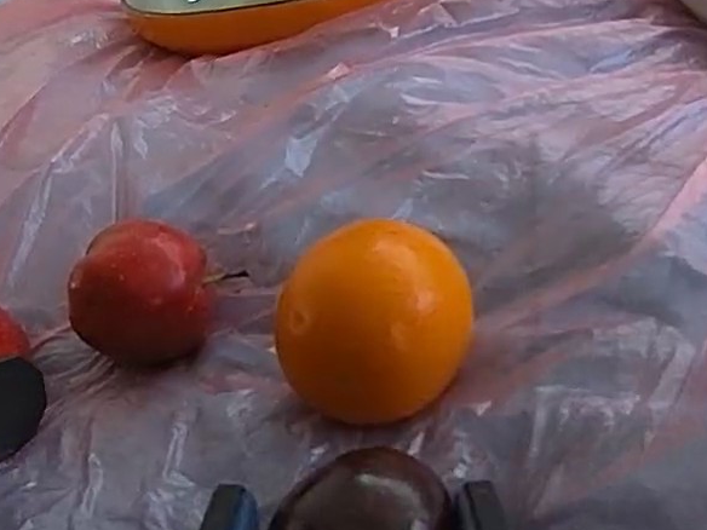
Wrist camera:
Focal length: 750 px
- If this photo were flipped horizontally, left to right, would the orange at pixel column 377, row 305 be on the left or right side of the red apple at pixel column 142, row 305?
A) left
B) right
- A
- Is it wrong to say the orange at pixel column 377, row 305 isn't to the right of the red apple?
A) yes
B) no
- A
